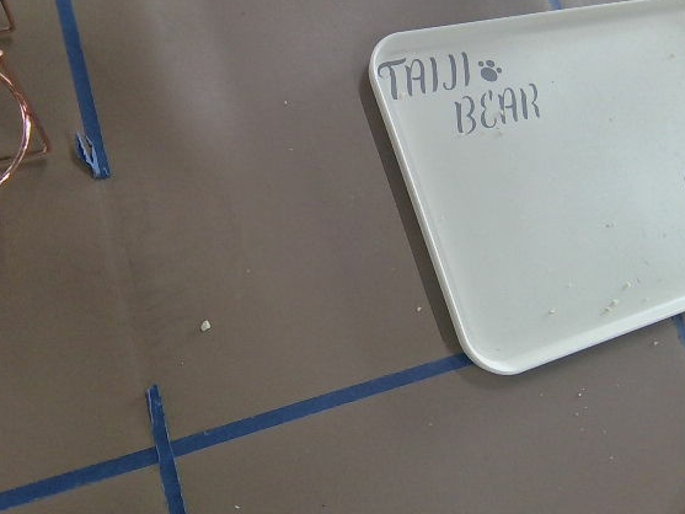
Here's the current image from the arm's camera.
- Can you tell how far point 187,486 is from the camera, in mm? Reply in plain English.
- Along the camera's viewing axis, point 187,486 is 336 mm out.
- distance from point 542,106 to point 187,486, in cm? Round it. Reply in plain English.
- The straight-line distance between point 542,106 and point 187,486 is 39 cm.
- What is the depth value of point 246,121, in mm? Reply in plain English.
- The depth of point 246,121 is 398 mm.
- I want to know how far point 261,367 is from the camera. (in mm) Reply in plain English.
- From the lens, point 261,367 is about 364 mm away.
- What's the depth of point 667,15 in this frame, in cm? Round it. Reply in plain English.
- From the lens, point 667,15 is about 53 cm away.
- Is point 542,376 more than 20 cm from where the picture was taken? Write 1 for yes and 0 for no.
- 1
